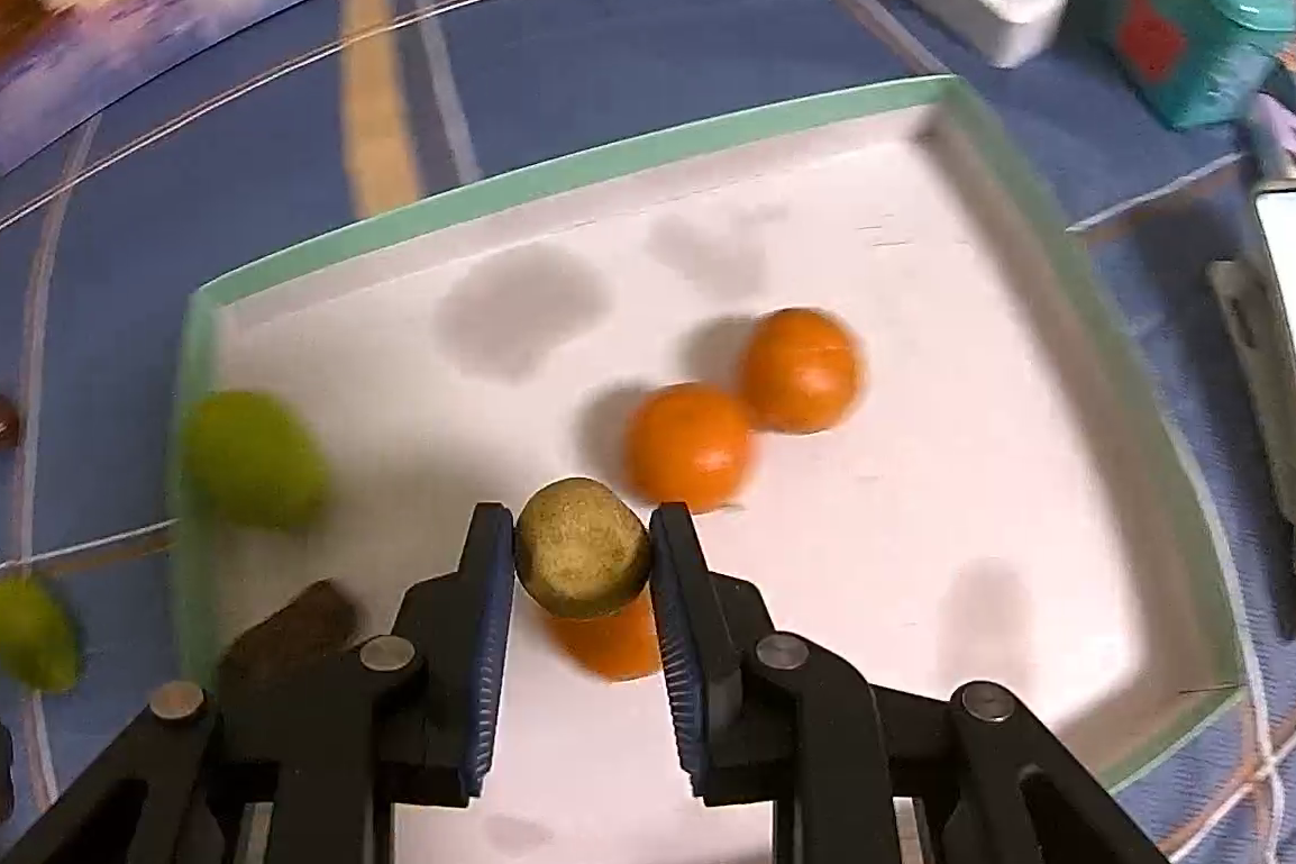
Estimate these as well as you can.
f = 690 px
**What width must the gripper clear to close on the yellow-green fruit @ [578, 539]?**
About 2.4 cm, judging by the image.

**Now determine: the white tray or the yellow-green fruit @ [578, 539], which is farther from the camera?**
The white tray is more distant.

